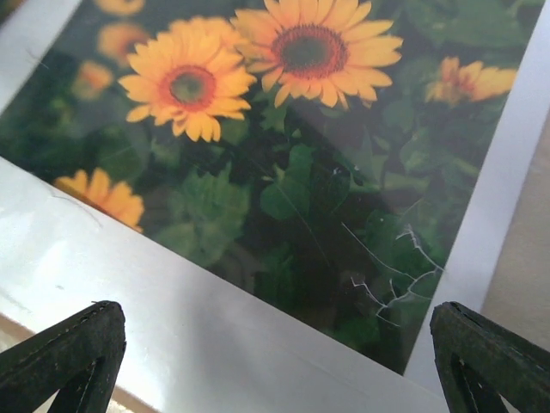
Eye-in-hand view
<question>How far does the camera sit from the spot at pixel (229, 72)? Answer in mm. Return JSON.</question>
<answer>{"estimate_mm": 156}</answer>
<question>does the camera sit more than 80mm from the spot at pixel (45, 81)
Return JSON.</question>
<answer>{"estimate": true}</answer>
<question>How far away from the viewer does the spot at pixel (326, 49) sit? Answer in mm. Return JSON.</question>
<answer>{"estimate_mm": 156}</answer>
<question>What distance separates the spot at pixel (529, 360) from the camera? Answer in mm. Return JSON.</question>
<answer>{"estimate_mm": 62}</answer>
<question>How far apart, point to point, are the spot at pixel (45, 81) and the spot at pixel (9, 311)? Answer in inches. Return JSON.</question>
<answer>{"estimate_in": 4.1}</answer>
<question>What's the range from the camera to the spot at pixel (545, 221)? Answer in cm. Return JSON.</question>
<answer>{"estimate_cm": 13.1}</answer>
